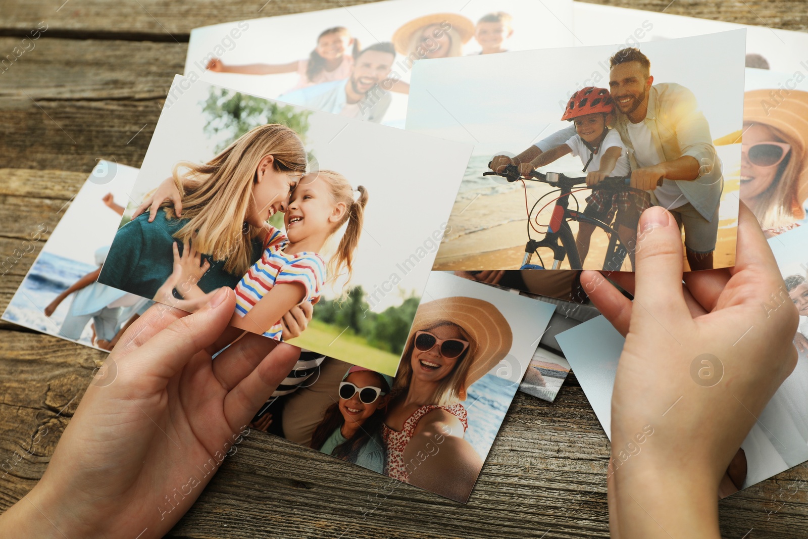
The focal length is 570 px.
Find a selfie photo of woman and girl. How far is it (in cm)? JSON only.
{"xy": [425, 390], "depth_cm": 28.1}
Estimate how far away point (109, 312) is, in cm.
31.1
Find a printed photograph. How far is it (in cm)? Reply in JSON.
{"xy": [286, 221], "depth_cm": 26.6}
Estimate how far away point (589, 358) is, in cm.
27.9
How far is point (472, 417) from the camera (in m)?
0.277
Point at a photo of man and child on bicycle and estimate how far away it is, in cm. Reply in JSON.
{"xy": [592, 155], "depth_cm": 26.0}
